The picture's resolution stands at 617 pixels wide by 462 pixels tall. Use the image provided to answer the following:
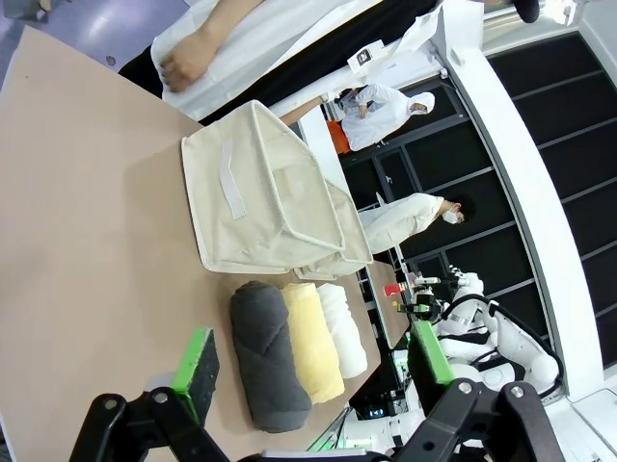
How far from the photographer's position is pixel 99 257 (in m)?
0.307

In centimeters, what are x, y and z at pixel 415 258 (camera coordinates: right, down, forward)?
(133.4, 27.2, 421.1)

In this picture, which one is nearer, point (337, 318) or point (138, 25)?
point (337, 318)

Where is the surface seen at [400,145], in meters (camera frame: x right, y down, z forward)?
(1.151, -1.140, 4.187)

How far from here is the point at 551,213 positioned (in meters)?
3.344

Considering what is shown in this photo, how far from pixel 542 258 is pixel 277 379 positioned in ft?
13.134

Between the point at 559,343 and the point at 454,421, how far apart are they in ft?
14.302

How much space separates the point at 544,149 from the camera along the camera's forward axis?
11.164 feet

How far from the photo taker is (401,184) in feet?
13.736

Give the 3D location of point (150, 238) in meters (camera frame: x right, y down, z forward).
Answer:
(-0.188, 0.002, 0.389)

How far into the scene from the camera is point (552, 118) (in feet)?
11.003

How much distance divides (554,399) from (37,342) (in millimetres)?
4545

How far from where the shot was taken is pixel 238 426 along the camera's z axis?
39.9 centimetres

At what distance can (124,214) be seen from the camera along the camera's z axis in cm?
36.0

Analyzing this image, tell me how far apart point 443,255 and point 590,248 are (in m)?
1.878

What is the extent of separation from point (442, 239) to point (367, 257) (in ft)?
11.236

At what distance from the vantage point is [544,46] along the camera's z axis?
3.378 m

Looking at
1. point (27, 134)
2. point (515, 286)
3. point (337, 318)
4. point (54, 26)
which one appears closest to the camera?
point (27, 134)

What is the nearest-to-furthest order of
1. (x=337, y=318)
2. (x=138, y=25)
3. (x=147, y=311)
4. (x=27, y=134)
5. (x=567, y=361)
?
(x=27, y=134), (x=147, y=311), (x=337, y=318), (x=138, y=25), (x=567, y=361)

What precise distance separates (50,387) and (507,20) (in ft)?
15.999

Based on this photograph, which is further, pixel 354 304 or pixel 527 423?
pixel 354 304

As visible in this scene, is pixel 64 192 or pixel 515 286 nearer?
pixel 64 192

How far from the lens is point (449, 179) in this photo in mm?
3975
